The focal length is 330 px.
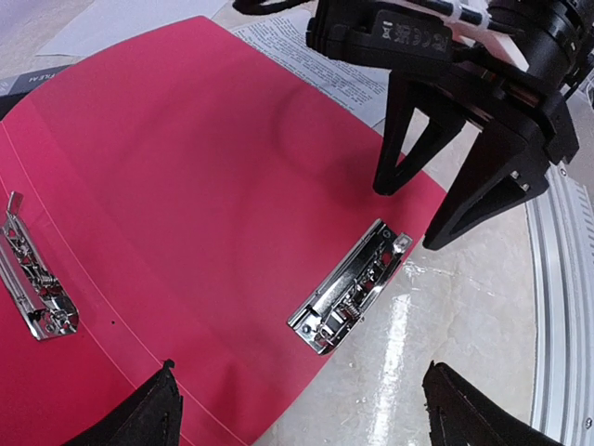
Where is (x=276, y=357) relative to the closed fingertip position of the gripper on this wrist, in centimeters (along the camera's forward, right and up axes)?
(7.4, -1.3, -2.2)

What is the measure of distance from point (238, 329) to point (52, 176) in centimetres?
16.5

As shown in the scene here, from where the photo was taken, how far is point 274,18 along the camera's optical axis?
34.7 centimetres

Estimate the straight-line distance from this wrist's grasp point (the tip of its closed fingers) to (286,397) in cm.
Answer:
8.0

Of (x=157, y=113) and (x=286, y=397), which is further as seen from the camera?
(x=157, y=113)

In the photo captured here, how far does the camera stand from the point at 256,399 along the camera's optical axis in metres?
0.158

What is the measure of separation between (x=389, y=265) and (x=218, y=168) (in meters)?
0.129

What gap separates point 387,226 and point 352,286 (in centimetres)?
5.2

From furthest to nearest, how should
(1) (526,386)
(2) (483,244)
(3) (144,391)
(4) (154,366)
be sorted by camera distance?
(2) (483,244) > (1) (526,386) > (4) (154,366) > (3) (144,391)

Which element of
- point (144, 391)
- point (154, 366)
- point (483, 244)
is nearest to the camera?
point (144, 391)

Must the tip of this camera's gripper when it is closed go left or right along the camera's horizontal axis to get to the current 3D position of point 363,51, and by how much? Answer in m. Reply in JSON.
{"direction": "right", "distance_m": 0.020}

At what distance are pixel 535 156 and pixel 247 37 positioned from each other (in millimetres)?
311

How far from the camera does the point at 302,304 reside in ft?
0.607

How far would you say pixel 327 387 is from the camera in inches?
6.76

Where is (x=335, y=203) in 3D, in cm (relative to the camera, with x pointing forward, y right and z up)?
(21.8, 2.5, 1.4)

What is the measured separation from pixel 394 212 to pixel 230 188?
0.376 ft

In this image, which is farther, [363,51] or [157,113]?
[157,113]

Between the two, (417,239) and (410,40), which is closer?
(410,40)

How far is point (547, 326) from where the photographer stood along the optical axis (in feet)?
0.681

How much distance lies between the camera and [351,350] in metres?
0.184

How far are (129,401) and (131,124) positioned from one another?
20.1cm

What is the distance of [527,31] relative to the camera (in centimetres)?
11.0

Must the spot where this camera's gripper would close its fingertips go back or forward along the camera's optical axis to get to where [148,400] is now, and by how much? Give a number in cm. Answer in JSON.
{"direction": "back", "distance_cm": 2.2}

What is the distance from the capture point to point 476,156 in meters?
0.132

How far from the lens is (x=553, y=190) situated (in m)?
0.286

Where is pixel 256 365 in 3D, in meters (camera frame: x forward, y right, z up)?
(0.165, -0.022, -0.076)

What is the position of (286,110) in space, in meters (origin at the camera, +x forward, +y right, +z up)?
(0.246, -0.009, 0.088)
